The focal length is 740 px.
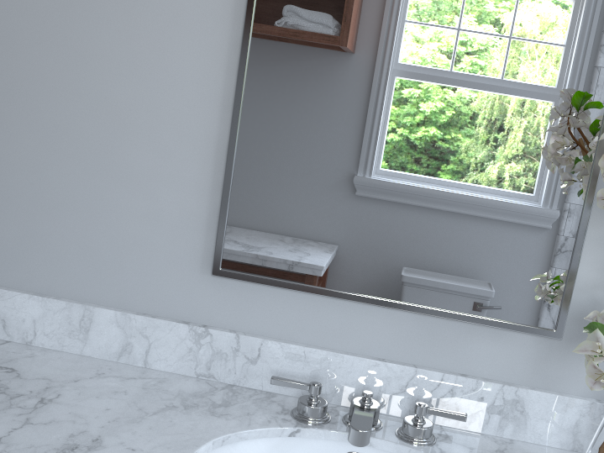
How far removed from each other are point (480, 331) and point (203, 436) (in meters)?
0.57

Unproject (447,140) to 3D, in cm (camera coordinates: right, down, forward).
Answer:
(27, -16, 138)

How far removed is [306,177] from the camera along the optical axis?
1431 millimetres

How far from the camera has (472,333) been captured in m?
1.45

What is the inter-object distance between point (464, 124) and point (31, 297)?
942mm

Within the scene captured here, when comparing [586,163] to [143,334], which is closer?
[586,163]

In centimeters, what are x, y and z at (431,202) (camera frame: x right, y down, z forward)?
(24, -4, 140)

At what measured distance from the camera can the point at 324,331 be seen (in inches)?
59.0

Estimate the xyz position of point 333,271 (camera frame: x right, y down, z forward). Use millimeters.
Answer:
(63, 87, 1449)

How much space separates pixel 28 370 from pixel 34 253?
250mm

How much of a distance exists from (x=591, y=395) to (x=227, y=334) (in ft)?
2.41

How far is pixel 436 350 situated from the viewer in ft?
4.81

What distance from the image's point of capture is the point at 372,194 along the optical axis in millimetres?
1415

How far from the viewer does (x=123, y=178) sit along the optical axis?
1518 mm

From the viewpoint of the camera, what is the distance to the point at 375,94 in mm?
1387

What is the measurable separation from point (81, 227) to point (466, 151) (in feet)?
2.58

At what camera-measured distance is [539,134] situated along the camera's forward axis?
4.43 feet

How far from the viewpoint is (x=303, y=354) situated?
149cm

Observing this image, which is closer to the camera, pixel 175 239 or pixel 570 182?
pixel 570 182

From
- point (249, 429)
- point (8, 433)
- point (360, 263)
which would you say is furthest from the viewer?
point (360, 263)

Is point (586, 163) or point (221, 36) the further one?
point (221, 36)

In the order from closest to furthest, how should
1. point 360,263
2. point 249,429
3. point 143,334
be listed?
point 249,429 < point 360,263 < point 143,334

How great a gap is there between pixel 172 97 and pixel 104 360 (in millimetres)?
557
